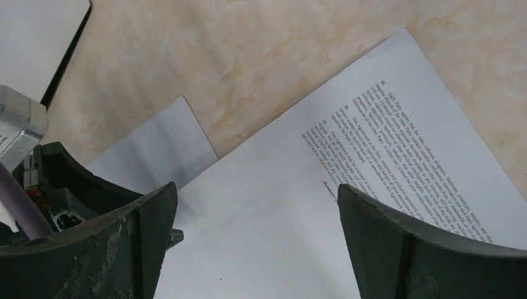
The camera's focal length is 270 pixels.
Distance between end-effector fingertips and the thin white paper sheet located at 165,152? -> 16.8 cm
